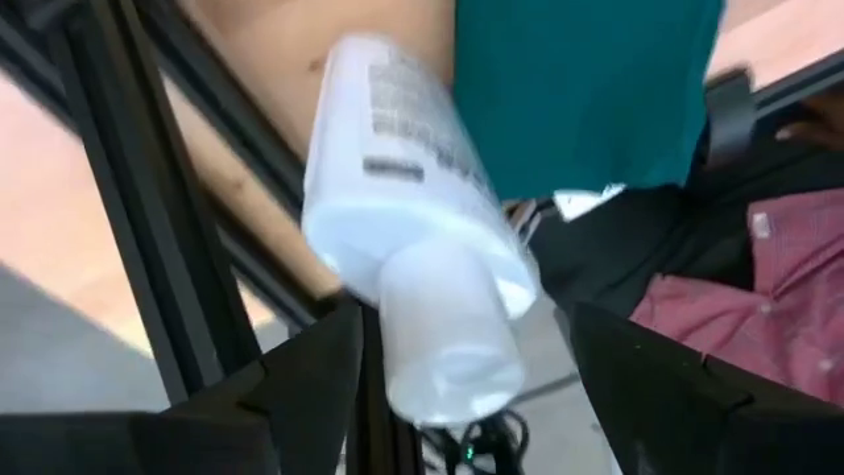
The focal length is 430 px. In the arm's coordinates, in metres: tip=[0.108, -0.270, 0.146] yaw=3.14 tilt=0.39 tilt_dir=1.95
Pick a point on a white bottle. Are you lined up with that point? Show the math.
White bottle: at (405, 226)
Going straight down, the gripper lands at: (465, 316)
Offset right in the picture: about -0.012 m
Offset up in the picture: about 0.012 m
Picture right, in the arm's axes = (cos(yaw), sin(yaw)) = (cos(3.14), sin(3.14)) = (-1.000, 0.002)
Picture up, in the arm's axes = (-sin(yaw), cos(yaw)) = (-0.002, -1.000)
Move = offset right * picture right + offset up * picture up = -0.012 * (-1.000, 0.002) + 0.012 * (-0.002, -1.000) = (0.012, -0.012) m
Goal = tip + move = (0.108, -0.270) + (0.012, -0.012) = (0.120, -0.282) m
Length of the move = sqrt(0.012^2 + (-0.012)^2) = 0.017 m
Lined up (within 0.02 m)? 0.017 < 0.02, so yes
